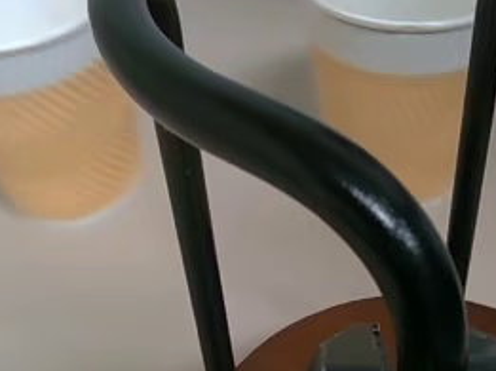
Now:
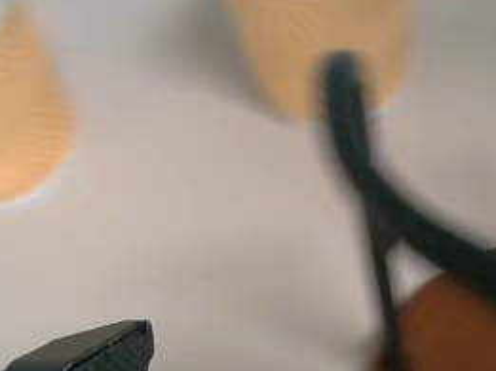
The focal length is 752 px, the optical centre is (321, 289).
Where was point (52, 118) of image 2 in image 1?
[122, 153]
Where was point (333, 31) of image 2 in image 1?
[405, 122]
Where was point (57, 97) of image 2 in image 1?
[131, 135]
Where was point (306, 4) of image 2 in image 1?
[387, 94]
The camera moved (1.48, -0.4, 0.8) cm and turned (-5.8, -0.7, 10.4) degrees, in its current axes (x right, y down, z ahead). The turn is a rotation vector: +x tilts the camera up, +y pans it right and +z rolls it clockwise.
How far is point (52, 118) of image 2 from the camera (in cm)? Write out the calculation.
Match in image 1: (122, 153)
Lens distortion: small
Without the rotation = (122, 153) rotated by (5.8, 0.7, -10.4) degrees = (99, 112)
Disparity in x = 99 - 52 = 47 px
Pixels from centre = 99 - 321 = -222 px
Depth = (focal length * move right - pixels from centre * move ahead) / disparity = (752 * 1.48 - (-222) * 0.8) / 47 = (1112.96 - (-177.6)) / 47 = 1290.56 / 47 = 27.5 cm
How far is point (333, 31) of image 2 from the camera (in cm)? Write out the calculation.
Match in image 1: (405, 122)
Lens distortion: small
Without the rotation = (405, 122) rotated by (5.8, 0.7, -10.4) degrees = (377, 26)
Disparity in x = 377 - 333 = 44 px
Pixels from centre = 377 - 321 = 56 px
Depth = (focal length * move right - pixels from centre * move ahead) / disparity = (752 * 1.48 - 56 * 0.8) / 44 = (1112.96 - 44.8) / 44 = 1068.16 / 44 = 24.3 cm
